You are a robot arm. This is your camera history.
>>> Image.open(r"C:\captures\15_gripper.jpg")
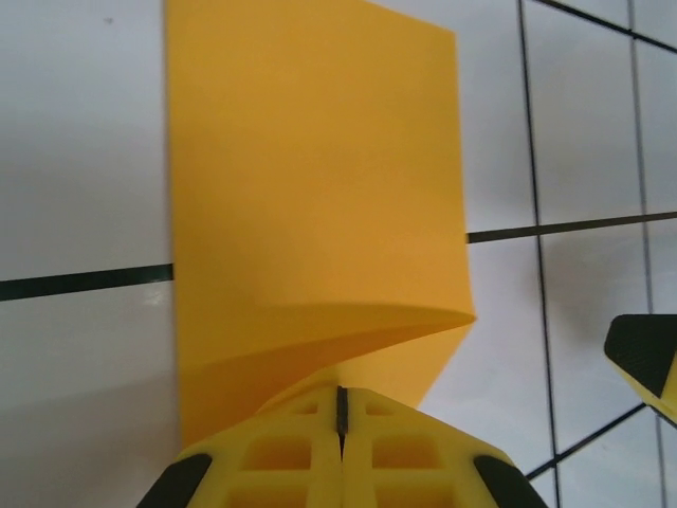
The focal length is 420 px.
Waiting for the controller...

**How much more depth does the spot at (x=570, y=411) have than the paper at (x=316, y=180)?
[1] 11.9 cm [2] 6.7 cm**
[2]

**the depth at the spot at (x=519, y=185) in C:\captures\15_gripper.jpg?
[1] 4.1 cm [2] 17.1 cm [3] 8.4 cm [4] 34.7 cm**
[2]

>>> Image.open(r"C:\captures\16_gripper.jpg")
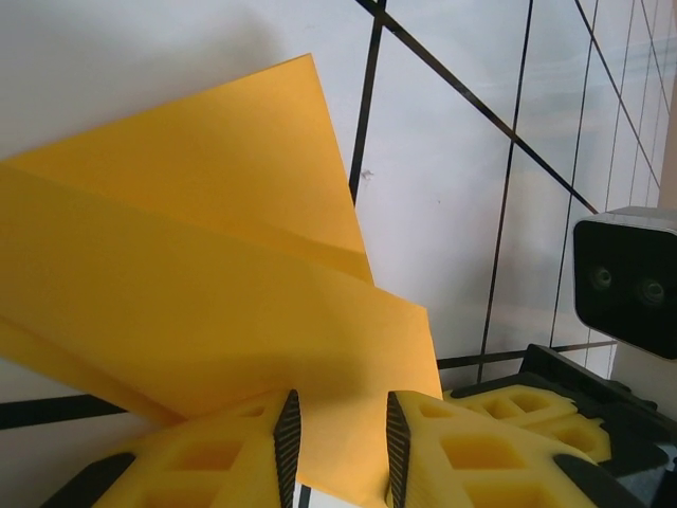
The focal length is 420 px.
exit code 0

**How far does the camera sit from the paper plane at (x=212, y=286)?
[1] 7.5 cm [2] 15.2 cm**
[1]

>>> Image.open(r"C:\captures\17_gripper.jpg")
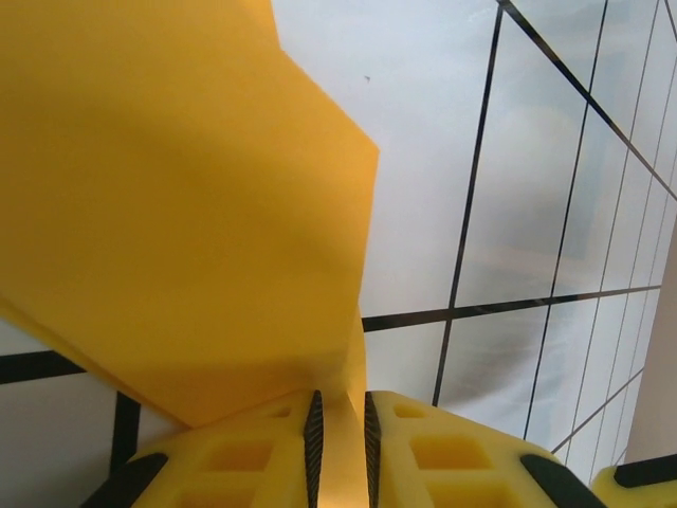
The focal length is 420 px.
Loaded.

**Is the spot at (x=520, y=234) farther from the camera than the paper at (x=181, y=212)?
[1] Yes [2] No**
[1]

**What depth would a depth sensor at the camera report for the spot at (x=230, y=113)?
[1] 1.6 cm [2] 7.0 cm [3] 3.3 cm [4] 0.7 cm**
[2]

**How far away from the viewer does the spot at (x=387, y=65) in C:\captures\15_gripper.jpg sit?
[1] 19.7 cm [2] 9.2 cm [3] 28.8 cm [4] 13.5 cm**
[4]

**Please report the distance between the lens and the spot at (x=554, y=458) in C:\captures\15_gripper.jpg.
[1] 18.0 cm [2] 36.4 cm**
[1]

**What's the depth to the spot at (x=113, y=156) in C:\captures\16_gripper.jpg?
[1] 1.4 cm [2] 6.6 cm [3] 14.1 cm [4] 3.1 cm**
[2]

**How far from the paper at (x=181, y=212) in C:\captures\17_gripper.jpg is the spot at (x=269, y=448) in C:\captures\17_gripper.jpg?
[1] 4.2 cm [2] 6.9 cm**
[1]

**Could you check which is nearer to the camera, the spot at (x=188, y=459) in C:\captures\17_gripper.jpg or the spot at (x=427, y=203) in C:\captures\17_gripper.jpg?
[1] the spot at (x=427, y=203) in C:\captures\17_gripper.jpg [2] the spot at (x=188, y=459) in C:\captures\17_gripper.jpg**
[2]

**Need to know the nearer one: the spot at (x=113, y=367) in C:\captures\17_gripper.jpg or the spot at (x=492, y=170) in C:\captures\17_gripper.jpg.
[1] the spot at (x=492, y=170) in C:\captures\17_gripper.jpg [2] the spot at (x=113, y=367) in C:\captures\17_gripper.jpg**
[2]

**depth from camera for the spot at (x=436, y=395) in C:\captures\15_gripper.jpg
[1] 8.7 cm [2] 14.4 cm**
[2]

